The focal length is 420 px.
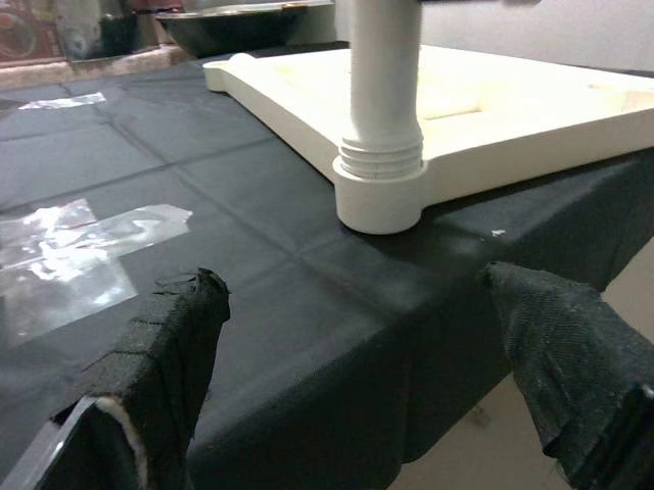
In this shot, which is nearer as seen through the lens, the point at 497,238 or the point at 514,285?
the point at 514,285

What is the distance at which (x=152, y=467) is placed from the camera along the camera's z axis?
0.213ft

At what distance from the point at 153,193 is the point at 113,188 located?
0.040 meters

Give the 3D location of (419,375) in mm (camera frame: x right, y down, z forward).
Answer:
(45, 69, 218)

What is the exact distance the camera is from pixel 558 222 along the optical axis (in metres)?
0.272

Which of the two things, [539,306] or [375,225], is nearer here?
[539,306]

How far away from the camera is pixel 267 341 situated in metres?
0.186

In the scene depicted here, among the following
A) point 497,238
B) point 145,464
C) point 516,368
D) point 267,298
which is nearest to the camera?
point 145,464

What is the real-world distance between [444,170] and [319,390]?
163 mm

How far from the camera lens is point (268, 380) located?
168 millimetres

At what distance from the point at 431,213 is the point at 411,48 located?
10.9 centimetres

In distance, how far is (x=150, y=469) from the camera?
2.53 inches

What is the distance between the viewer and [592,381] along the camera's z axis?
66 mm

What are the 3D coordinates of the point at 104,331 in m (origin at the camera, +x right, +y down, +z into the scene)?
(-0.108, 0.041, 0.194)

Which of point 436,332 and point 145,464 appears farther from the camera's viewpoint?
point 436,332

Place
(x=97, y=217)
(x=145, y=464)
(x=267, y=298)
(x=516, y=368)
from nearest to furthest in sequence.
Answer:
(x=145, y=464)
(x=516, y=368)
(x=267, y=298)
(x=97, y=217)

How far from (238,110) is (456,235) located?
372mm

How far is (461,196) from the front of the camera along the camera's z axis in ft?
0.943

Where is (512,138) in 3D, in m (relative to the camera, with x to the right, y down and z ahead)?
(0.121, -0.071, 0.281)

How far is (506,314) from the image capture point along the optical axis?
0.093m

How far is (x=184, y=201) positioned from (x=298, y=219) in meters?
0.094

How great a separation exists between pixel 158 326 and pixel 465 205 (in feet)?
0.814

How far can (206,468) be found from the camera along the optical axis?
0.488 ft
